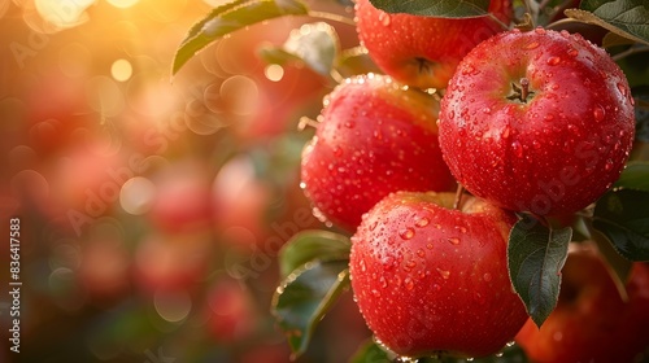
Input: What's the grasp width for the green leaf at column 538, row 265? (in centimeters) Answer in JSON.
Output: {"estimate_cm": 2.3}
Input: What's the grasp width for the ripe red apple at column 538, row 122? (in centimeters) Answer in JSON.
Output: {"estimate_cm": 7.6}
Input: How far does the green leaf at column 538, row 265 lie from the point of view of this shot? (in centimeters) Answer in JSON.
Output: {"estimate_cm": 55.9}
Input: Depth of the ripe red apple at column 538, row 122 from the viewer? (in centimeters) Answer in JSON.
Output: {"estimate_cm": 54.3}
